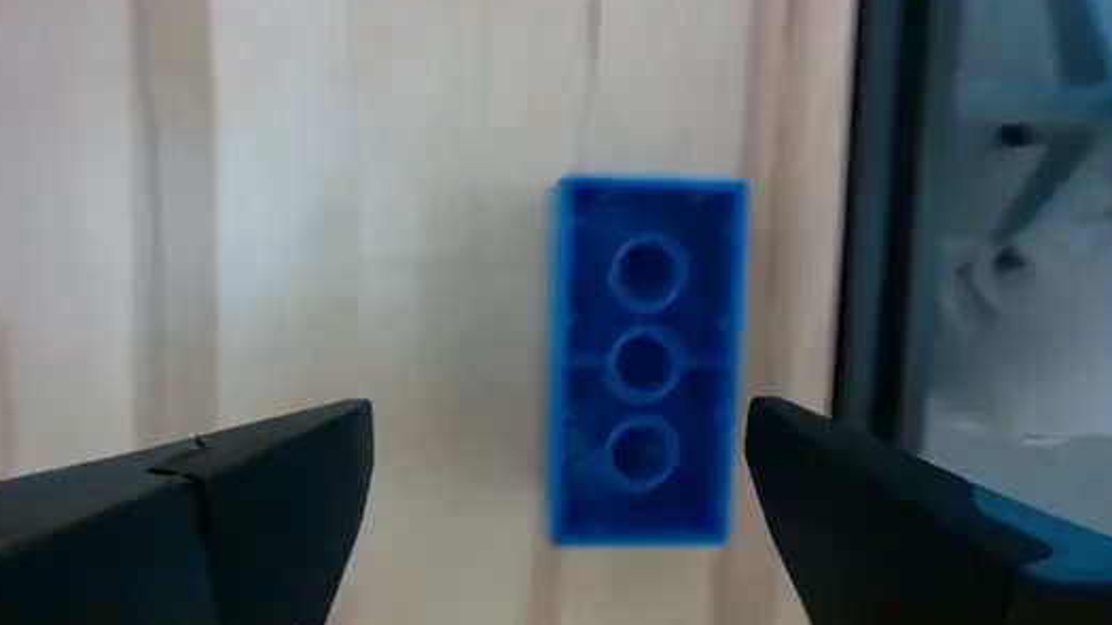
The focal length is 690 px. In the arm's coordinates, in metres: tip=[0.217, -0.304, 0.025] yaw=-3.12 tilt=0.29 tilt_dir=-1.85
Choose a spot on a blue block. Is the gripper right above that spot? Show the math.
Blue block: pixel (651, 231)
Going straight down, the gripper lands at: (550, 412)
Gap right in the image: about 0.018 m
Gap up in the image: about 0.033 m
Image right, in the arm's axes = (cos(yaw), sin(yaw)) = (cos(-3.12), sin(-3.12)) = (-1.000, -0.022)
Image up, in the arm's axes = (-sin(yaw), cos(yaw)) = (0.022, -1.000)
Move = gap right * image right + gap up * image up = 0.018 * (-1.000, -0.022) + 0.033 * (0.022, -1.000) = (-0.017, -0.033) m
Target = tip + move = (0.217, -0.304) + (-0.017, -0.033) = (0.200, -0.337) m
Length of the move = sqrt((-0.017)^2 + (-0.033)^2) = 0.037 m
Lined up (within 0.02 m)? 0.037 >= 0.02, so no
